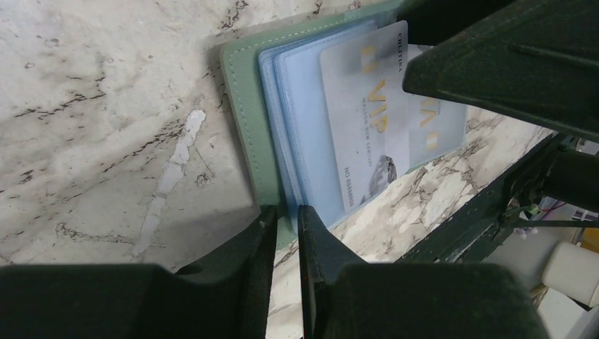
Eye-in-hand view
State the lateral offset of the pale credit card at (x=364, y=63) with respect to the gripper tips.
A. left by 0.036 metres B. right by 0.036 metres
B. right by 0.036 metres
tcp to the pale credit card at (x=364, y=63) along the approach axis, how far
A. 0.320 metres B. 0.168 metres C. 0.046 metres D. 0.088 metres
C. 0.046 metres
